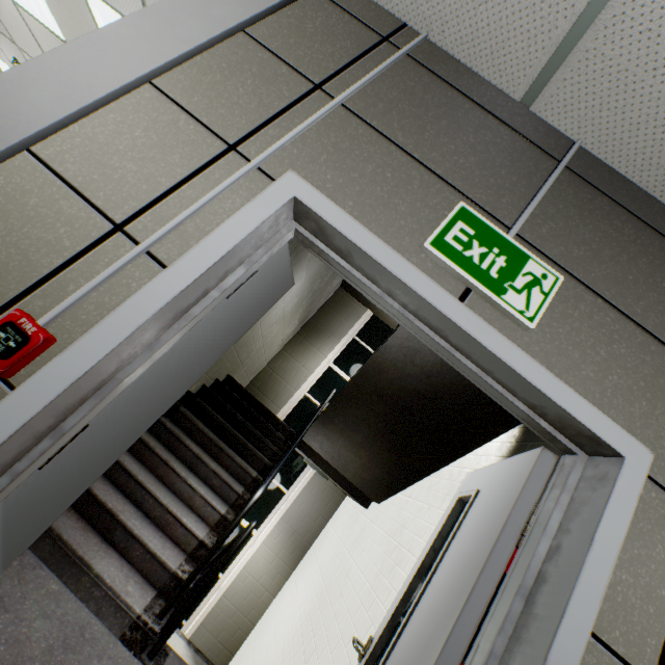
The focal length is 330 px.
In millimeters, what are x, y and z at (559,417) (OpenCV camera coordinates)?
(761, 284, 1115)

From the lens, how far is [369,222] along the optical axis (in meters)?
1.22

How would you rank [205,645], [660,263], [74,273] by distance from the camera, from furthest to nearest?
[205,645] > [660,263] > [74,273]

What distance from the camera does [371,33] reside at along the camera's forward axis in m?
1.57

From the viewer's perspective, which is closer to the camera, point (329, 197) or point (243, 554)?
point (329, 197)

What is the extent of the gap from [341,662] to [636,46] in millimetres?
4511

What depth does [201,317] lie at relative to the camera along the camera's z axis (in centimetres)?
116

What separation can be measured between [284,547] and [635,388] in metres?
6.59

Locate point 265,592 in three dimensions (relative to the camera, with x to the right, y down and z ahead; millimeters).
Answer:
(-1192, 4630, 5914)

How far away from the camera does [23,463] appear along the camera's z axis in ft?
3.00

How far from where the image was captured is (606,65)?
4.28ft

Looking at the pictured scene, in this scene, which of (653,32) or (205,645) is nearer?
(653,32)

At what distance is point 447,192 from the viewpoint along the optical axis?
4.34 ft

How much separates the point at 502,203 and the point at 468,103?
1.81 feet

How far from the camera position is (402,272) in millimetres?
1142

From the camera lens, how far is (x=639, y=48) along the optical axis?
4.00 ft

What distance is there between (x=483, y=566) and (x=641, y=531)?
0.48 m

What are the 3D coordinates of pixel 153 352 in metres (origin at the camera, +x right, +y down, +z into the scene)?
(-0.57, 0.06, 1.06)

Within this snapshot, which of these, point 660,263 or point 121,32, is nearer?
point 121,32

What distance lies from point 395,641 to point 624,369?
1.44 meters

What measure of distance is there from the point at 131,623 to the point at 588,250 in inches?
126

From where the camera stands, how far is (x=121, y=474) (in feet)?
9.25

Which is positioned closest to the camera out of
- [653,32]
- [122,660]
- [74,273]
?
[74,273]
